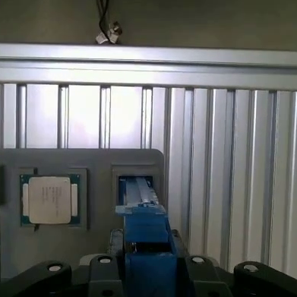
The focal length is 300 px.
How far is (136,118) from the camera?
0.927 feet

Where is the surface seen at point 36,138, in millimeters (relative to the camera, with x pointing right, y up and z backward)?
(-106, 10, -273)

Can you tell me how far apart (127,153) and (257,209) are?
13.8 cm

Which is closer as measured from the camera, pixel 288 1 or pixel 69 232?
pixel 69 232

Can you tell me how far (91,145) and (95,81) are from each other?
0.196 feet

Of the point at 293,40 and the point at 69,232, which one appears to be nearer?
the point at 69,232

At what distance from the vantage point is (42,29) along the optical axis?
1.058 meters

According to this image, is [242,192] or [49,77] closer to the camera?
[49,77]

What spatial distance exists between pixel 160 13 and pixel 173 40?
109mm

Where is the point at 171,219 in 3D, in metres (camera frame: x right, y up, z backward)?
(0.022, -0.068, -0.289)

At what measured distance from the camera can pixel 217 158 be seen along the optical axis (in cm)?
29.2

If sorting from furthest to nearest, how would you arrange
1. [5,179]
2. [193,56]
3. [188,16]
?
[188,16], [193,56], [5,179]

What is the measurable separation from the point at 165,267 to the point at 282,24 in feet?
4.095

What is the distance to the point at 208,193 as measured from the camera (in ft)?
0.959

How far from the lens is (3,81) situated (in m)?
0.268

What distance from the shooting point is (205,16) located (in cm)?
111.5

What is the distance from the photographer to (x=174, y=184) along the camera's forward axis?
0.288m

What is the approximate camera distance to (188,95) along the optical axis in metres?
0.288

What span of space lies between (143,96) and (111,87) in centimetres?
3.2

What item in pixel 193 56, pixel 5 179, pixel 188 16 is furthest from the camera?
pixel 188 16

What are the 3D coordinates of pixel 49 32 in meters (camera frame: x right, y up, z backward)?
(-0.361, 0.426, -1.062)

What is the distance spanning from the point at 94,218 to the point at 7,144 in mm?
107

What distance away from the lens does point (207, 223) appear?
0.962ft
